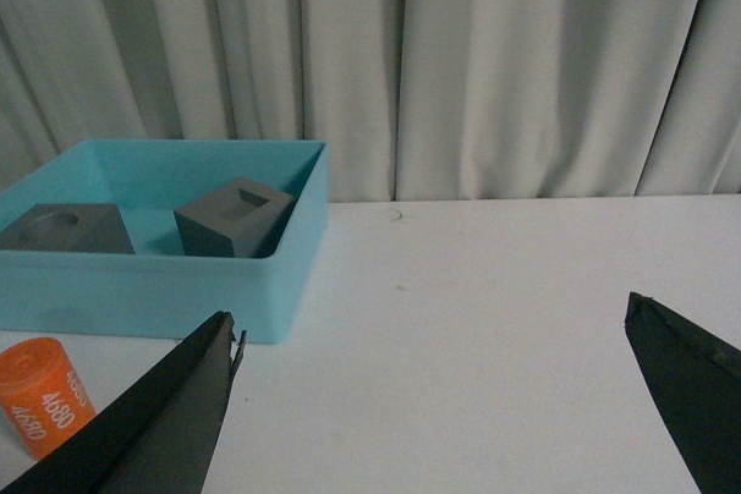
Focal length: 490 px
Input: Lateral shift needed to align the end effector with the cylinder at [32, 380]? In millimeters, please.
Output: 232 mm to the left
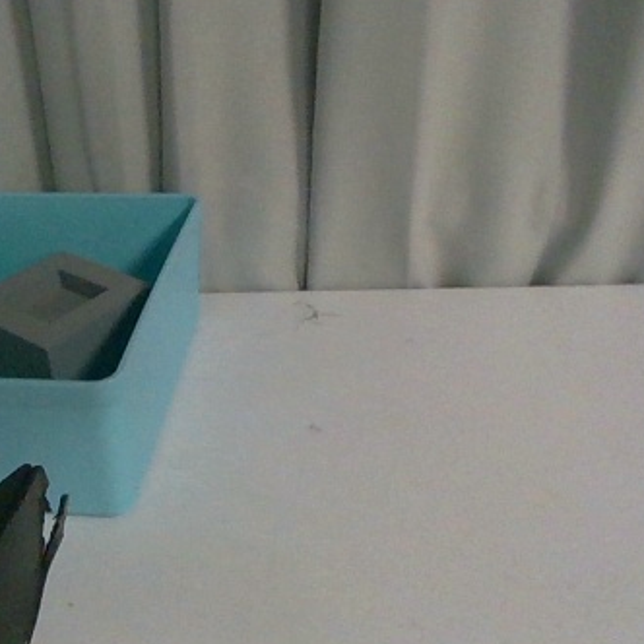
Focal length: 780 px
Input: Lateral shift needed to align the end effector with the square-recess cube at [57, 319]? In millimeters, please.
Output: 139 mm to the left
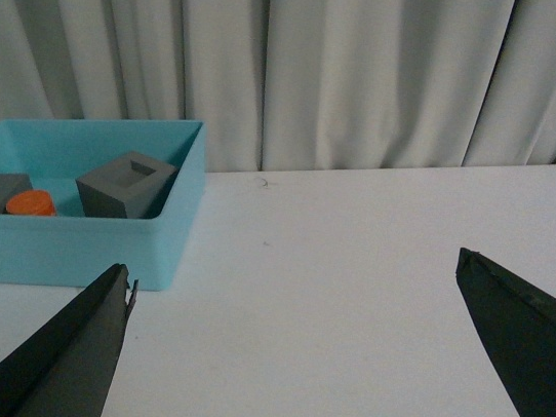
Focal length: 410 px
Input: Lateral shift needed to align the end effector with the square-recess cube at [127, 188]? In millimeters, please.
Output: 143 mm to the left
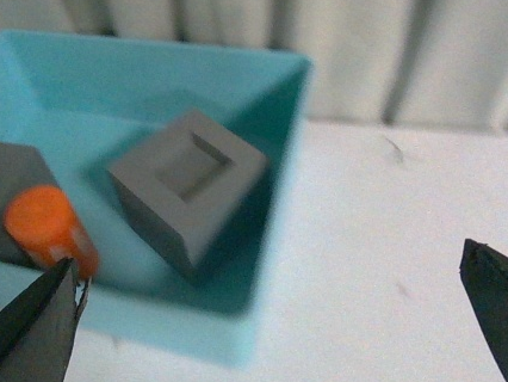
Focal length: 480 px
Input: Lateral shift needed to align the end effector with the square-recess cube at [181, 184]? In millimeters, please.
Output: 32 mm to the left
